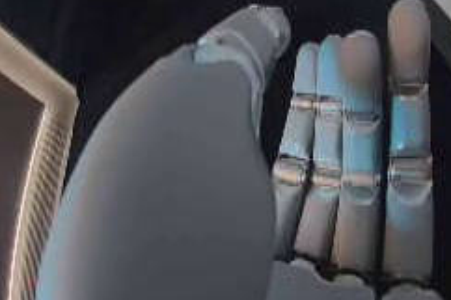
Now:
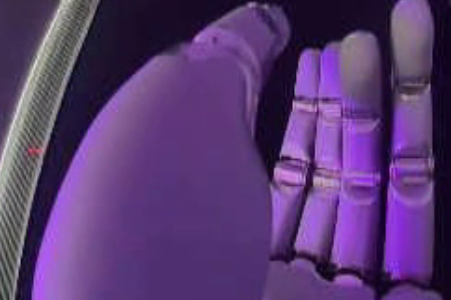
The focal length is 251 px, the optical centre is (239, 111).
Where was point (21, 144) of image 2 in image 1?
[25, 281]
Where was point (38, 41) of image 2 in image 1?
[23, 173]
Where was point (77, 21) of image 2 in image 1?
[57, 143]
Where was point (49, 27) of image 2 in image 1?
[31, 155]
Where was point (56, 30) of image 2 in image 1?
[39, 157]
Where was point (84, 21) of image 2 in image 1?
[64, 141]
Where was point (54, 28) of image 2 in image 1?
[37, 156]
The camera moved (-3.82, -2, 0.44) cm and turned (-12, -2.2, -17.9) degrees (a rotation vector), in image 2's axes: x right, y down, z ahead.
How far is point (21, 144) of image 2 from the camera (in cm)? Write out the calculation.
Match in image 1: (25, 281)
Lens distortion: too large to triangulate
Depth by eye: about 106.3 cm
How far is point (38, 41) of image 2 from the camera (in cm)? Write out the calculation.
Match in image 1: (23, 173)
Lens distortion: too large to triangulate
Depth by eye: about 113.8 cm
